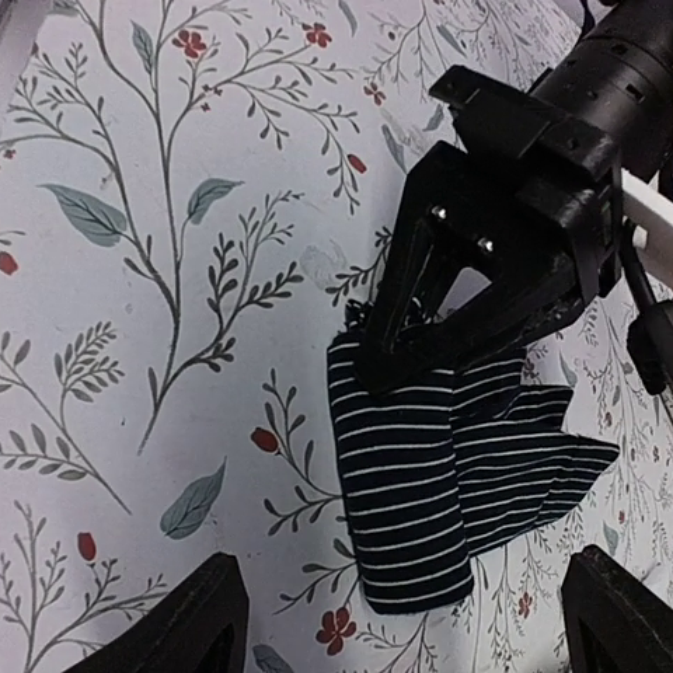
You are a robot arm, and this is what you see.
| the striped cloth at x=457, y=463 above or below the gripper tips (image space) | above |
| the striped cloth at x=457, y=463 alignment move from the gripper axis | right 0.9 inches, down 1.5 inches |
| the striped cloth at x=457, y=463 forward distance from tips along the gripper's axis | 3.3 inches |
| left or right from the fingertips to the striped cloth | right |
